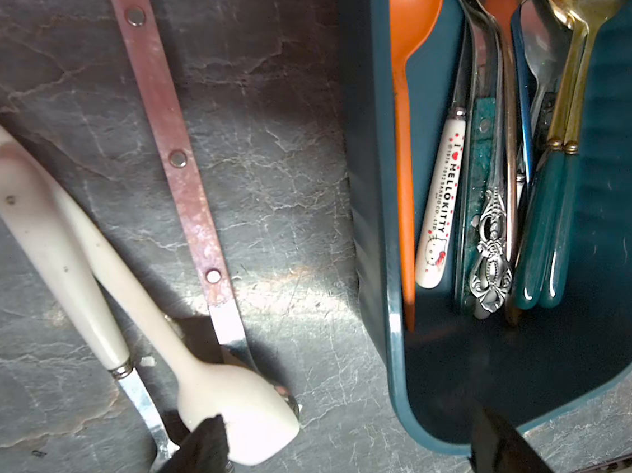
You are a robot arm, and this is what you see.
Input: How far ahead of the fingertips, along the gripper's axis, is the white spoon @ (139, 299)?
Output: 5.7 cm along the approach axis.
Input: From the wrist camera view, how far is the cream-handled spoon @ (52, 235) from the fingertips?
Output: About 11.7 cm from the cream-handled spoon @ (52, 235).
Input: Does the ray from the fingers go within 4 cm of the white spoon @ (139, 299)? Return a boolean.
Output: false
